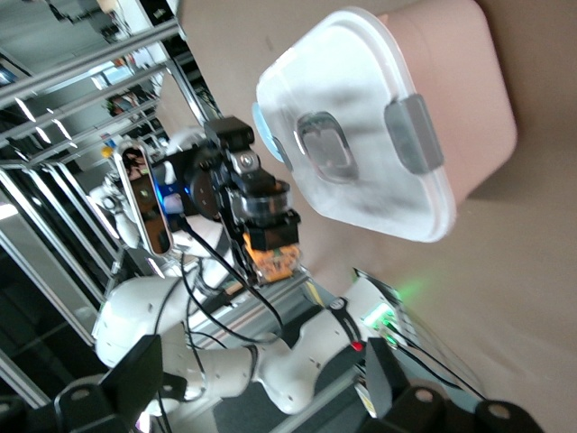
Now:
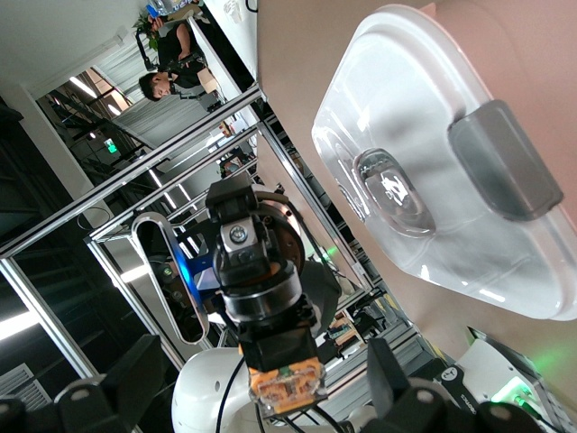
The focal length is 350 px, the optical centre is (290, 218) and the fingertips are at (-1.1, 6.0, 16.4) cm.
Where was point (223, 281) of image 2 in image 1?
[245, 190]
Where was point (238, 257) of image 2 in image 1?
[247, 176]
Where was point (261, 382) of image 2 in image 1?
[262, 258]
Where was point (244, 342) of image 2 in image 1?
[252, 233]
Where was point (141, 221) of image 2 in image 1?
[125, 147]
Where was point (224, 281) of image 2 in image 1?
[247, 190]
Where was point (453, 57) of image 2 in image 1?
[396, 58]
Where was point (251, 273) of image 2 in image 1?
[265, 186]
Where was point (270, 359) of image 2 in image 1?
[270, 243]
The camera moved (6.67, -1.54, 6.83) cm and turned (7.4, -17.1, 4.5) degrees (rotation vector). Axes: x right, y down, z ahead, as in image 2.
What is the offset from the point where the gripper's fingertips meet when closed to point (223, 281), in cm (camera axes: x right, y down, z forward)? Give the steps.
Same point in image 1: (245, 190)
Lens distortion: small
Corrected for the turn = (245, 190) rotated by (-7.4, 17.1, -4.5) degrees = (350, 235)
Parallax in x = 350 − 223 = 127 px
Pixels from centre = 350 − 290 = 60 px
Depth = (focal length × move right − pixels from centre × move ahead) ÷ parallax = (350 × 6.67 − 60 × 6.83) ÷ 127 = (2334.5 − 409.8) ÷ 127 = 1924.7 ÷ 127 = 15.2 cm
Right of the camera = (x − centre x) × depth ÷ focal length = (223 − 290) × 15.2 ÷ 350 = -2.9 cm
Down from the camera = (y − centre y) × depth ÷ focal length = (281 − 218) × 15.2 ÷ 350 = 2.7 cm
From the fingertips = (right, down, depth) − fingertips = (-2.9, 2.7, 15.2) − (-1.1, 6.0, 16.4) = (-1.8, -3.3, -1.2) cm
Between the fingers? no
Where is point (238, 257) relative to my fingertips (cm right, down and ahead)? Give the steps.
Same point in image 1: (247, 176)
Lens distortion: small
Corrected for the turn = (247, 176) rotated by (-7.4, 17.1, -4.5) degrees = (351, 221)
Parallax in x = 351 − 238 = 113 px
Pixels from centre = 351 − 290 = 61 px
Depth = (focal length × move right − pixels from centre × move ahead) ÷ parallax = (350 × 6.67 − 61 × 6.83) ÷ 113 = (2334.5 − 416.63) ÷ 113 = 1917.87 ÷ 113 = 17.0 cm
Right of the camera = (x − centre x) × depth ÷ focal length = (238 − 290) × 17.0 ÷ 350 = -2.5 cm
Down from the camera = (y − centre y) × depth ÷ focal length = (257 − 218) × 17.0 ÷ 350 = 1.9 cm
From the fingertips = (right, down, depth) − fingertips = (-2.5, 1.9, 17.0) − (-1.1, 6.0, 16.4) = (-1.4, -4.1, 0.6) cm
Between the fingers? no
